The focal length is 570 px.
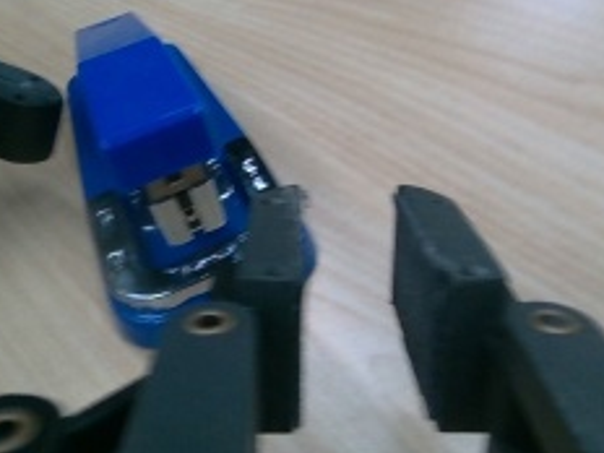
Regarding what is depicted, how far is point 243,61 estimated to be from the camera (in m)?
0.24

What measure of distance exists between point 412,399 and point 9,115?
0.14 metres

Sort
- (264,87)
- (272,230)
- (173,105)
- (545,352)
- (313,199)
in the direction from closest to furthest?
(545,352)
(272,230)
(173,105)
(313,199)
(264,87)

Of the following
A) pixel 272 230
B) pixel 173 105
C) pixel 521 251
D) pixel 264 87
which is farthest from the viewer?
pixel 264 87

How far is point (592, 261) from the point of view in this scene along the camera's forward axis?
149 millimetres

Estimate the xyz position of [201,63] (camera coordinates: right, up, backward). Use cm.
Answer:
(-4.3, 7.0, -23.9)

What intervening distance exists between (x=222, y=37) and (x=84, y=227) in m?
0.11

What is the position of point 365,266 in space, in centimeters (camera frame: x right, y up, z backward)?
(1.8, -1.1, -15.8)

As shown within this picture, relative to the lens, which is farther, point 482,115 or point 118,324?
point 482,115

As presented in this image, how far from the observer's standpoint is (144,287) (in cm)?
14.3

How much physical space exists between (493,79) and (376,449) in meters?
0.14

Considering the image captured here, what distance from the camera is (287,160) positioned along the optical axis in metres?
0.19

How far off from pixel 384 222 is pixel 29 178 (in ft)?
0.42

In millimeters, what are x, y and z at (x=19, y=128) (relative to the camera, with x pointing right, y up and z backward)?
(-83, 29, -166)

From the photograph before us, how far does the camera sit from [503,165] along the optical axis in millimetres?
176

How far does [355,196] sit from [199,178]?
64 mm

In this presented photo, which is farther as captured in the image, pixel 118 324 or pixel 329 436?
pixel 118 324

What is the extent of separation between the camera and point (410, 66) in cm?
21.7

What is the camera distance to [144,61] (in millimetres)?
135

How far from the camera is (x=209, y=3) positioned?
273mm

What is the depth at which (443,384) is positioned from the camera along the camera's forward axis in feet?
0.25

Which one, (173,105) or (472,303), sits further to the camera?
(173,105)

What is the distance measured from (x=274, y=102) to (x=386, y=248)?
8.2 centimetres
